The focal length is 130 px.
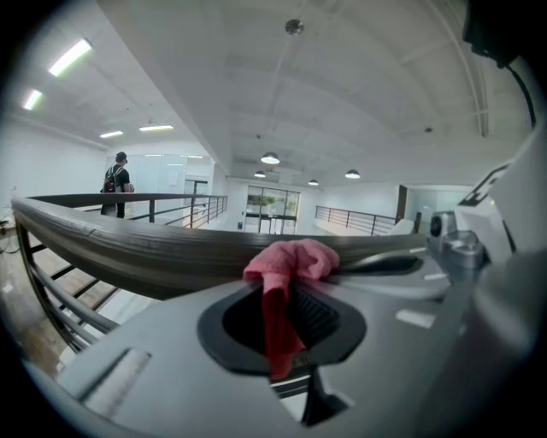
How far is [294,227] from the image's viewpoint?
8823mm

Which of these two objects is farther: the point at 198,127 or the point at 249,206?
the point at 249,206

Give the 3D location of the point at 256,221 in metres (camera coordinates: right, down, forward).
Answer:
(-1.129, 0.573, 8.028)

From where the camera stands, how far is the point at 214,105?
6.494 ft

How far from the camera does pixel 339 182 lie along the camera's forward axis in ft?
20.851

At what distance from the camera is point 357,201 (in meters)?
5.409

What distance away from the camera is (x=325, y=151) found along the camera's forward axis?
501.2 cm

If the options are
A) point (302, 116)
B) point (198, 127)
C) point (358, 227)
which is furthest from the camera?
point (358, 227)

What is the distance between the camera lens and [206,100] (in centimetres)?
158.5

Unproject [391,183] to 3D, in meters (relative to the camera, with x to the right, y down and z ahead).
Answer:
(4.489, -1.093, 3.864)

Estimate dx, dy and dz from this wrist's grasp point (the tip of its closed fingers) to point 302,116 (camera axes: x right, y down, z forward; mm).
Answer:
(801, -2870, 3143)

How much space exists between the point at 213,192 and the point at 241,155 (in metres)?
2.952

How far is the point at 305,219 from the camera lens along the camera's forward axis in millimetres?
8654

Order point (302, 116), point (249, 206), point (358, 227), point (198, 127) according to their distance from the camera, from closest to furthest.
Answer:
point (198, 127), point (302, 116), point (358, 227), point (249, 206)

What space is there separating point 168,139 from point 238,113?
9.553 ft

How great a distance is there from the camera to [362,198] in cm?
515.6

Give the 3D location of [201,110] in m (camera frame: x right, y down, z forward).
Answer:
(-1.166, -1.610, 1.562)

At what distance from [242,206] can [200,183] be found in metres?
2.895

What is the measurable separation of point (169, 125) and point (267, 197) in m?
6.231

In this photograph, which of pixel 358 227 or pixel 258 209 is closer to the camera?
pixel 358 227

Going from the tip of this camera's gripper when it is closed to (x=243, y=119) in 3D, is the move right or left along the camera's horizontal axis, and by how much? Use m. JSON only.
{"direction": "left", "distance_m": 1.012}

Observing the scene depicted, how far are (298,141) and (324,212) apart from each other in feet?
15.256

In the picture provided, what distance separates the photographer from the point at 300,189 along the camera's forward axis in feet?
27.417

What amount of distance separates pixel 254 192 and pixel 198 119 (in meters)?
6.186

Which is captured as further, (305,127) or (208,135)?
(305,127)

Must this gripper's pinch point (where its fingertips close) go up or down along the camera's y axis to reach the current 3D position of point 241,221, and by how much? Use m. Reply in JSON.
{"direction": "down", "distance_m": 0.491}

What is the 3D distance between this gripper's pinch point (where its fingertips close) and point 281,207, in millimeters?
8324
